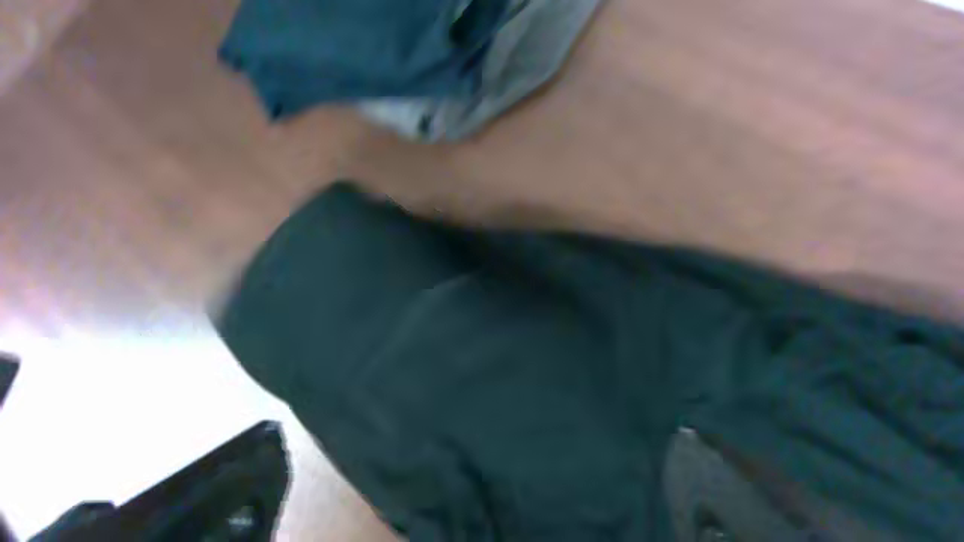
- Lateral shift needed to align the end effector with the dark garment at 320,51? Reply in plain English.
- Just about 13.3 cm left.
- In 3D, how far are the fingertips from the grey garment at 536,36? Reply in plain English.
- Something like 37.4 cm.
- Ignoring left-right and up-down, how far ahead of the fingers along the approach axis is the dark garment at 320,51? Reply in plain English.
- 36.7 cm more.
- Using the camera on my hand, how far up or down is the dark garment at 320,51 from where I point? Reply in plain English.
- It's 6.8 cm up.
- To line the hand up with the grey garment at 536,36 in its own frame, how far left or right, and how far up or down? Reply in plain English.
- Go 4.5 cm right and 7.9 cm up.
